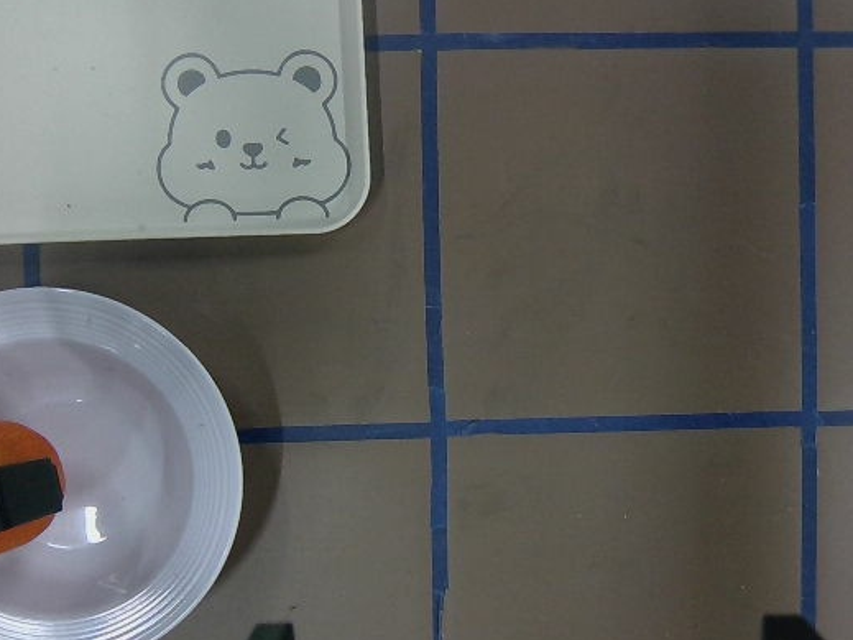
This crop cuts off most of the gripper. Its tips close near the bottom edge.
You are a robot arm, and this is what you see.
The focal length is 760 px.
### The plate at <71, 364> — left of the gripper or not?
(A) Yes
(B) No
A

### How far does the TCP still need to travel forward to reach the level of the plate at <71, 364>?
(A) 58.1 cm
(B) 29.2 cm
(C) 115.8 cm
B

